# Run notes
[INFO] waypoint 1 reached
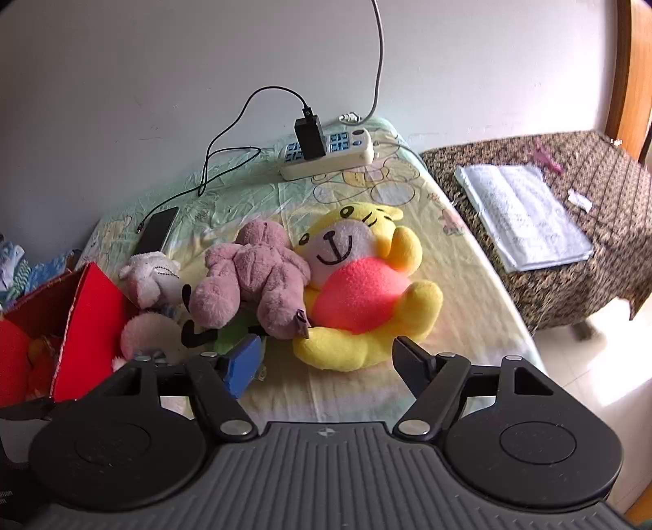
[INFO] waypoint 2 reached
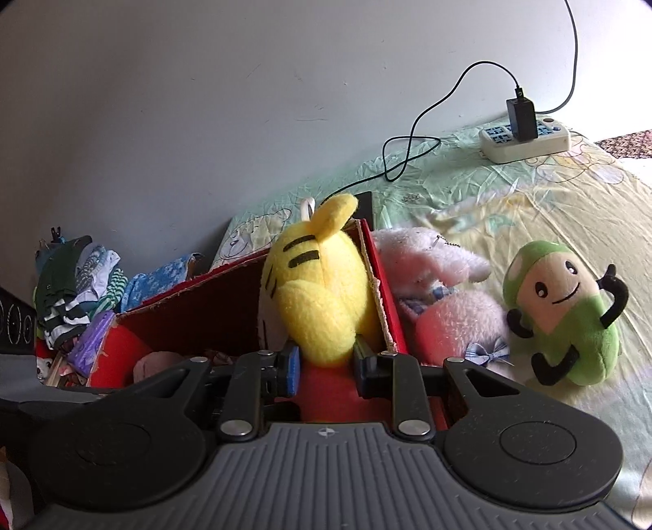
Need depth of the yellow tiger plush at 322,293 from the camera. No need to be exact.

12 centimeters

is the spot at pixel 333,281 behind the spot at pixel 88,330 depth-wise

no

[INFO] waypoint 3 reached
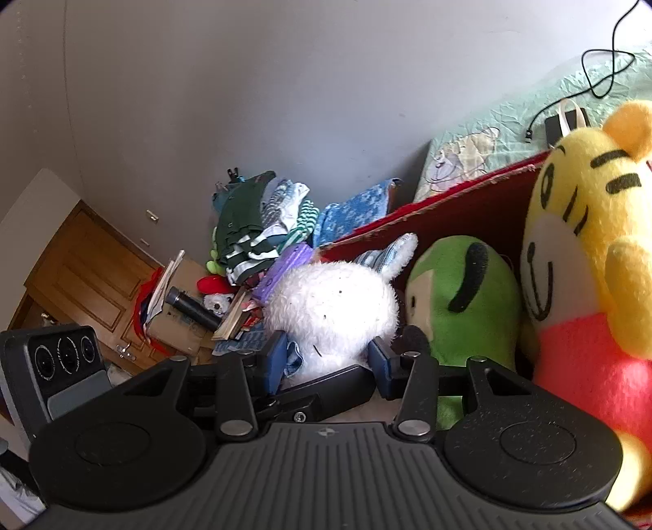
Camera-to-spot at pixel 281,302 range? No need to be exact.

14 centimeters

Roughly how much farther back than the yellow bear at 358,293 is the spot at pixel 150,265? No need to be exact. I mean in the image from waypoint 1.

9 centimeters

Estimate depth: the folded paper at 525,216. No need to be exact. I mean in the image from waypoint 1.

49 centimeters

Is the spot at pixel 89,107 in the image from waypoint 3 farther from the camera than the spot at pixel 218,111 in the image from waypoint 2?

yes

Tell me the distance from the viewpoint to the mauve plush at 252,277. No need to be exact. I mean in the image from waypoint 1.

26 centimeters

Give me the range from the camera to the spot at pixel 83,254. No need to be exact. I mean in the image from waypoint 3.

185 centimeters

